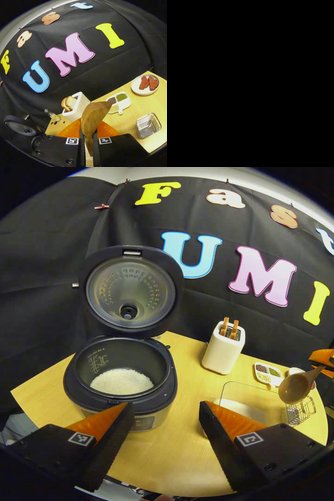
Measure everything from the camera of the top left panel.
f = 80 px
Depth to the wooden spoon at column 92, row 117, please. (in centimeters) about 9.4 centimeters
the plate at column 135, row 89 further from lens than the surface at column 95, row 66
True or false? false
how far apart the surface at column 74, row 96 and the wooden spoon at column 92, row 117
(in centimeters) about 44.2 centimeters
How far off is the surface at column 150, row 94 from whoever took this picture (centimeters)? about 29.9 centimeters
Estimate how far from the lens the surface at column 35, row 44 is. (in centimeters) about 50.5 centimeters
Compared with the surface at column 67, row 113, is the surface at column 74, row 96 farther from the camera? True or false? true
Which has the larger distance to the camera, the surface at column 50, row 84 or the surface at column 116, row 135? the surface at column 50, row 84
